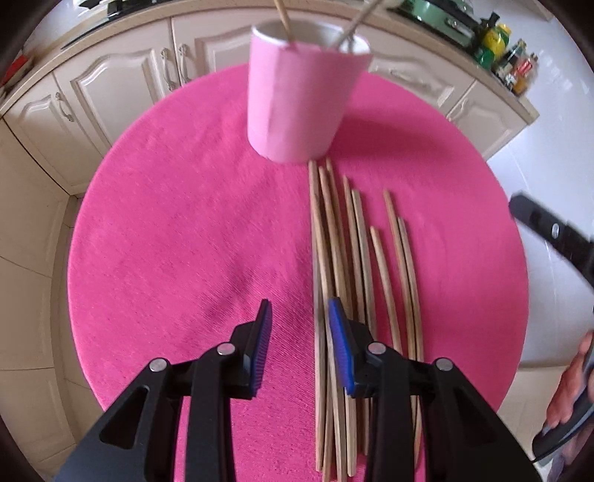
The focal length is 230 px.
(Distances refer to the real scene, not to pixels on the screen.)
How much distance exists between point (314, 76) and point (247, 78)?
17.8cm

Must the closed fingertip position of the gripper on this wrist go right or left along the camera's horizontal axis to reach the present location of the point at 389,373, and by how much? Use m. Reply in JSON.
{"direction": "right", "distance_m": 0.031}

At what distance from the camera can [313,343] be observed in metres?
0.144

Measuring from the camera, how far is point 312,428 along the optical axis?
0.403 ft

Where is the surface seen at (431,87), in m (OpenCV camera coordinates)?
(0.385, -0.467, 0.455)

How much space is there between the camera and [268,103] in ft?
0.434

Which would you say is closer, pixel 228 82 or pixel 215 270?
pixel 215 270

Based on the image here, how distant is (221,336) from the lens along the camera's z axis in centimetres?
13.6

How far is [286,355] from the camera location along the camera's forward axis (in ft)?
0.456

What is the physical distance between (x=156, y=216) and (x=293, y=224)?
0.109 m

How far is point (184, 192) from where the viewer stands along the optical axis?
0.536 ft

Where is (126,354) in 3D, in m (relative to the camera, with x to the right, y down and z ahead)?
(-0.125, 0.077, 0.116)

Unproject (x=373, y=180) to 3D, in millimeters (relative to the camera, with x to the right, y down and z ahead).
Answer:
(69, -63, 198)

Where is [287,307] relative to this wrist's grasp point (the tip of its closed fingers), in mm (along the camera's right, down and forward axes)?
(-8, 5, 19)

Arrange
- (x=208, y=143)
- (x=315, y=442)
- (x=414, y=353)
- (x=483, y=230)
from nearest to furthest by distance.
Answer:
(x=315, y=442) < (x=414, y=353) < (x=208, y=143) < (x=483, y=230)

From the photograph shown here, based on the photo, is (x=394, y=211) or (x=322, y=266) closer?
(x=322, y=266)

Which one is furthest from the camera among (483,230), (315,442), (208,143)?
(483,230)

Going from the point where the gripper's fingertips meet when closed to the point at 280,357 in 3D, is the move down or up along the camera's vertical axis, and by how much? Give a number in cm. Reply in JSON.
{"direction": "down", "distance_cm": 3.8}

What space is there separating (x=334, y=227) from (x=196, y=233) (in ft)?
0.334

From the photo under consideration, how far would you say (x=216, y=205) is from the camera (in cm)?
16.5

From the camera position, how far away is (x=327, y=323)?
146mm

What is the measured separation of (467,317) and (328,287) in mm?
152

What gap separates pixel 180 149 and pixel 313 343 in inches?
7.76

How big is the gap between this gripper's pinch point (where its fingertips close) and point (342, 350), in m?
0.048

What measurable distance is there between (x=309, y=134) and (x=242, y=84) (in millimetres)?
147

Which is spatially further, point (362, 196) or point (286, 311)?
point (362, 196)

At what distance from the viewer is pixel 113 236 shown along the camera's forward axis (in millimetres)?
141
